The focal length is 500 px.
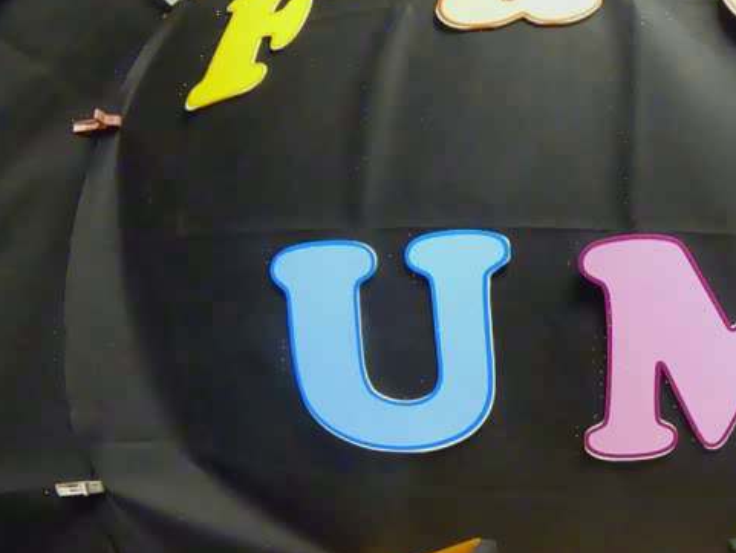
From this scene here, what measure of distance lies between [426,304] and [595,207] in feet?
0.804

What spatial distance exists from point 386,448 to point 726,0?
0.867 metres

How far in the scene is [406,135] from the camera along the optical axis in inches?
25.81

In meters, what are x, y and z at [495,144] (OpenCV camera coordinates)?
(0.150, -0.192, 0.595)

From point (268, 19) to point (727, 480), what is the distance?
116.7 cm

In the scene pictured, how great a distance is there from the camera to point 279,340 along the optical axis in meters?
0.704

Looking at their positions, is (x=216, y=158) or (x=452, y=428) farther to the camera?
(x=216, y=158)

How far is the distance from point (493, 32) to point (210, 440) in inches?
32.39

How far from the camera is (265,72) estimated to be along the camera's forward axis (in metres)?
0.816

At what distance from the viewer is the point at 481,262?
576mm

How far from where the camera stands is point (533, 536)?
1.772 feet

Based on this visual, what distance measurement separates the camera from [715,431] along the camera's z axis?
1.391ft

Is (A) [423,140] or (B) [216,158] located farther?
(B) [216,158]

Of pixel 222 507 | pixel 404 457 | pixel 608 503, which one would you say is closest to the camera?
pixel 608 503

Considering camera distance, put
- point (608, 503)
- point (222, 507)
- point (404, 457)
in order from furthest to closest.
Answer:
point (222, 507) > point (404, 457) > point (608, 503)

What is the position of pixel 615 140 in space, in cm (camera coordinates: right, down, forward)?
(28.5, -19.8, 52.3)

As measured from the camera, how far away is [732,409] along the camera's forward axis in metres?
0.417

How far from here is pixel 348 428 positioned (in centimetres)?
63.7

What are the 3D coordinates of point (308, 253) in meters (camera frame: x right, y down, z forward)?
(-0.086, -0.036, 0.690)

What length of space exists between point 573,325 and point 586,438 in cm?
15.6

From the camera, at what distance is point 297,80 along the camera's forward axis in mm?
774

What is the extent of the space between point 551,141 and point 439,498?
0.546 meters
